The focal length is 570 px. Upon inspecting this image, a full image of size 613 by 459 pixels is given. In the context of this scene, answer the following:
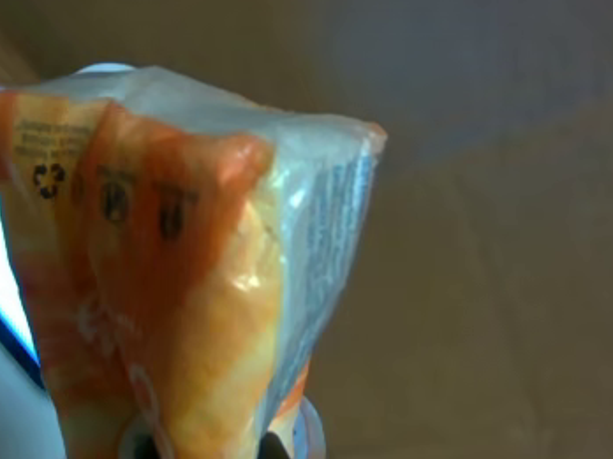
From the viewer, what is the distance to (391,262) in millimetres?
260

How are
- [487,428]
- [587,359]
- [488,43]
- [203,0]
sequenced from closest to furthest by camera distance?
[488,43]
[203,0]
[587,359]
[487,428]

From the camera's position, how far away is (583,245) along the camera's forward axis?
0.228 metres

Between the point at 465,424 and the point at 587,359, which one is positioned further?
the point at 465,424

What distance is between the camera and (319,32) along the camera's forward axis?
21.9 cm

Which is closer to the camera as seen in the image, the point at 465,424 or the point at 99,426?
the point at 99,426

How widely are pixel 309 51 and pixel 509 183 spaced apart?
0.297 ft

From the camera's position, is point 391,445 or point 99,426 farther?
point 391,445

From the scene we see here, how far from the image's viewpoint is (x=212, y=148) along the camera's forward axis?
67 mm

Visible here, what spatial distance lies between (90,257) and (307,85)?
0.558 feet

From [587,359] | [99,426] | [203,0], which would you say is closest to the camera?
[99,426]

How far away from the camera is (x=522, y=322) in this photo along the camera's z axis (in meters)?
0.253

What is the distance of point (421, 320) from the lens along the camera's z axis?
270 millimetres

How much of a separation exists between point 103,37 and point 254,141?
0.701ft

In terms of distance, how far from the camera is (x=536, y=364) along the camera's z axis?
26.1 centimetres

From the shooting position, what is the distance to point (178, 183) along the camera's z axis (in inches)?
2.63

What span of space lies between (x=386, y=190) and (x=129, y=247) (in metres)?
0.182

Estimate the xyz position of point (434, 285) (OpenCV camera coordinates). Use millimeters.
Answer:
(55, 25, 259)

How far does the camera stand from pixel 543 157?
0.216m

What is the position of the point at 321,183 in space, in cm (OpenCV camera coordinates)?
(0.2, -0.6, 8.2)

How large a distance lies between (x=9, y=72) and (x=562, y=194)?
0.230 meters

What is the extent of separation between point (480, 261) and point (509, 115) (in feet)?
0.206

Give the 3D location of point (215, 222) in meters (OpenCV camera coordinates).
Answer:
(-0.011, -0.001, 0.065)
